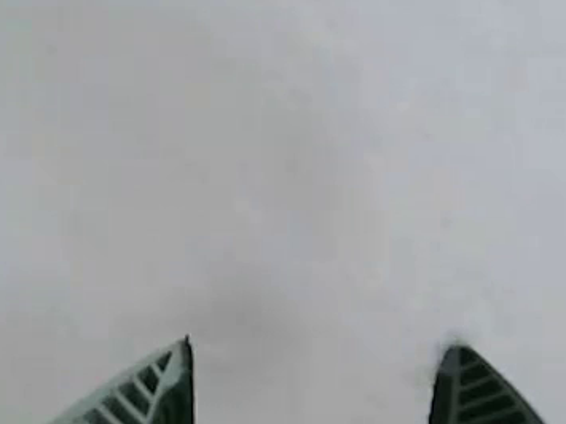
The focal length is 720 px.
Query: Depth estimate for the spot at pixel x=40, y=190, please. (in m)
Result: Roughly 0.197 m from the viewpoint.
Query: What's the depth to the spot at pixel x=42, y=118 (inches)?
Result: It's 7.7 in away.
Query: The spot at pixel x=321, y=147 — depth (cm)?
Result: It's about 18.1 cm away.
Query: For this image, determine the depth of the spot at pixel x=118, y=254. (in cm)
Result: Roughly 19.2 cm.
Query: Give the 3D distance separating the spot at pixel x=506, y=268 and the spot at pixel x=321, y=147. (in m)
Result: Best guess: 0.052 m.
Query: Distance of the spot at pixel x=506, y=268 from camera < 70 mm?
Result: No
